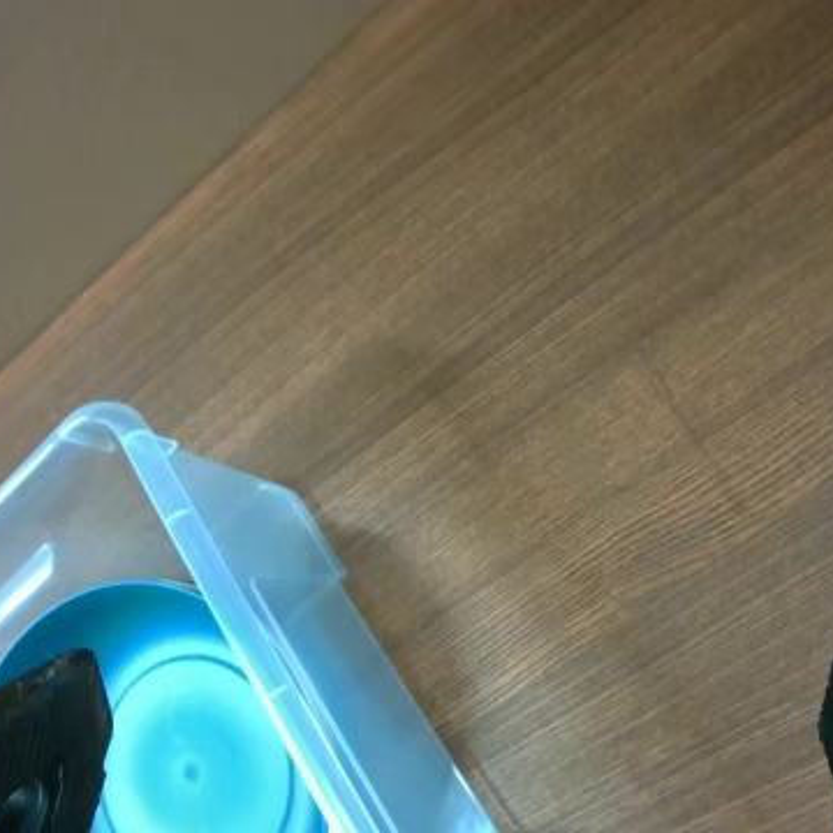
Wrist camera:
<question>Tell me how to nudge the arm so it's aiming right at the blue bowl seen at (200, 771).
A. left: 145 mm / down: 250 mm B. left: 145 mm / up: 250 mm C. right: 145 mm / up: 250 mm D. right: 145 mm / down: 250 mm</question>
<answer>A. left: 145 mm / down: 250 mm</answer>
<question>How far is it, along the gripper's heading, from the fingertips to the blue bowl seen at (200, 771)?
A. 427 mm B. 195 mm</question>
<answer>B. 195 mm</answer>
